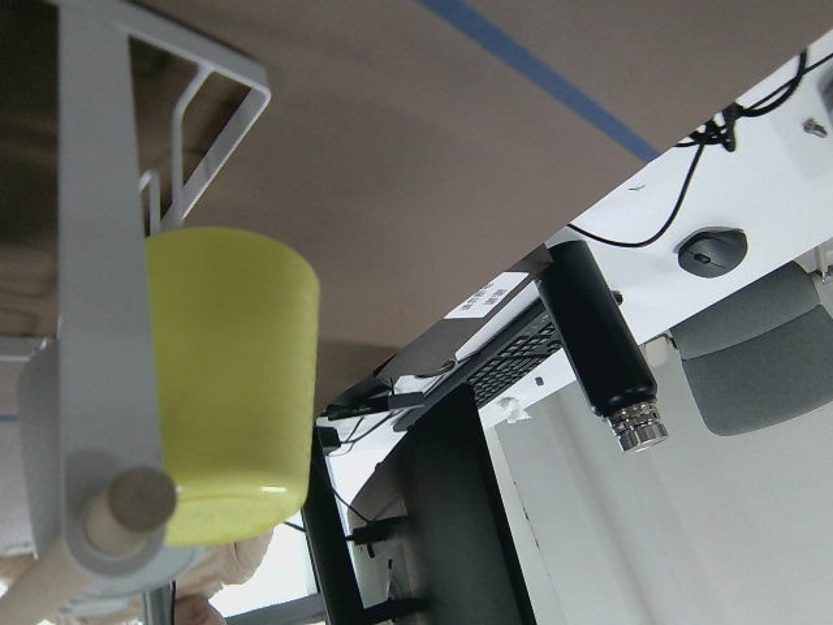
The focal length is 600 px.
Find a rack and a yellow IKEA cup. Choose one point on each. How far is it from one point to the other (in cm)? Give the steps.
Rack: pixel (102, 235), depth ≈ 15.2 cm
Yellow IKEA cup: pixel (234, 379), depth ≈ 16.9 cm
Offset across the image ≈ 4.8 cm
Depth offset = 16.9 − 15.2 = 1.7 cm
Straight-line distance = √(offset across the image² + depth offset²) = √(4.8² + 1.7²) = 5.1 cm
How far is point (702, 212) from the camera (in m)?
0.70
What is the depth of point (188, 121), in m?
0.25
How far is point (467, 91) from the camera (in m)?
0.28
